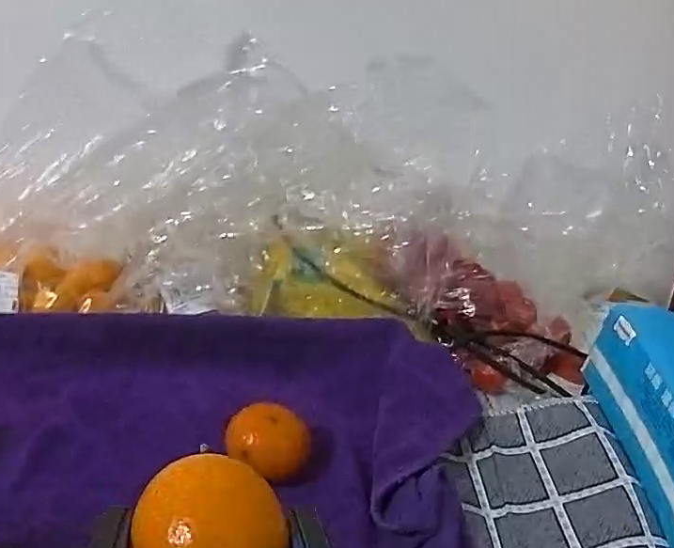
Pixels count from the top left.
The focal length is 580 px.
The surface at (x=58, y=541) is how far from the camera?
8.9in
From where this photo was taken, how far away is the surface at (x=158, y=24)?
16.5in
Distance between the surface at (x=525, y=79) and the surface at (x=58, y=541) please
18.8in
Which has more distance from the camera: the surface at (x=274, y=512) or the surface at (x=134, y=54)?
the surface at (x=134, y=54)
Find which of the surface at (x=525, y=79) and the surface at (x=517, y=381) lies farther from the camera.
the surface at (x=525, y=79)
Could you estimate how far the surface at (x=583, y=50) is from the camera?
17.8in
